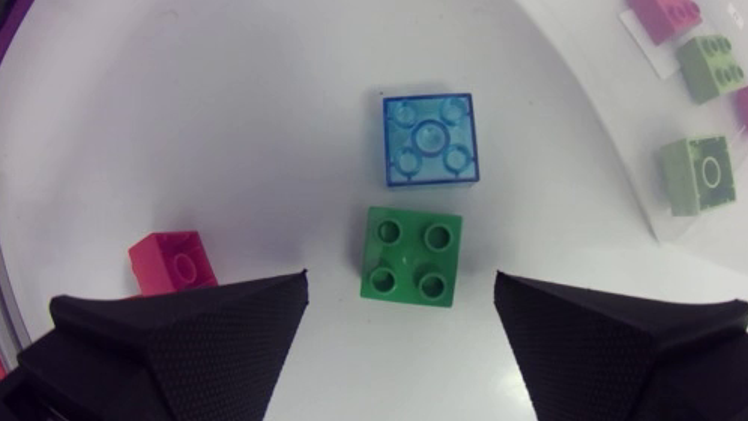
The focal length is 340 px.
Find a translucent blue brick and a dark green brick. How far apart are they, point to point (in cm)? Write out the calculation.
Translucent blue brick: pixel (428, 137), depth ≈ 11.5 cm
Dark green brick: pixel (413, 256), depth ≈ 11.1 cm
Offset in the image plane ≈ 4.0 cm
Depth offset = 11.5 - 11.1 = 0.4 cm
Distance = √(offset in the image plane² + depth offset²) = √(4.0² + 0.4²) = 4.0 cm
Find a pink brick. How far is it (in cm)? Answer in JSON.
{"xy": [664, 6], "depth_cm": 11.1}
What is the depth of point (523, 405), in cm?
12.4
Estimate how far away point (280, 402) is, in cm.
12.9
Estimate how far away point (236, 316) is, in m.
0.066
